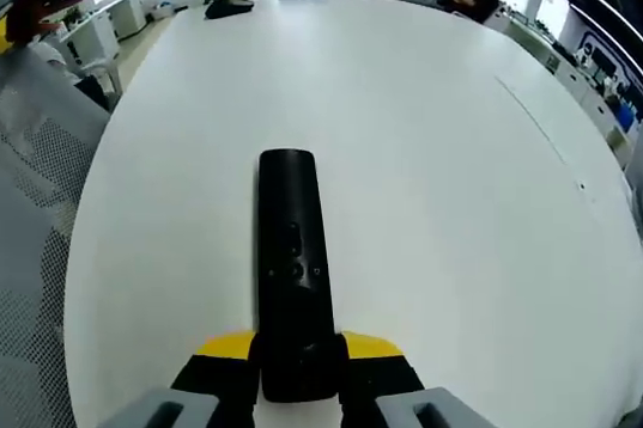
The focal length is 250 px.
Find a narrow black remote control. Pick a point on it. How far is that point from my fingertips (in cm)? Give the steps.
Where the fingertips would meet: pixel (319, 323), depth ~ 12.8 cm
Narrow black remote control: pixel (298, 346), depth ~ 11.0 cm
Ahead = object depth - fingertip depth = 11.0 - 12.8 = -1.8 cm
Right of the fingertips ~ -1.1 cm
Down from the fingertips ~ 0.5 cm
Distance = sqrt(ahead**2 + right**2 + down**2) = sqrt((-1.8)**2 + (-1.1)**2 + 0.5**2) = 2.2 cm
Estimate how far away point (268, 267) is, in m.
0.13
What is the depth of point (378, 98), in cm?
21.8
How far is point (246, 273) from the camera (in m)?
0.14
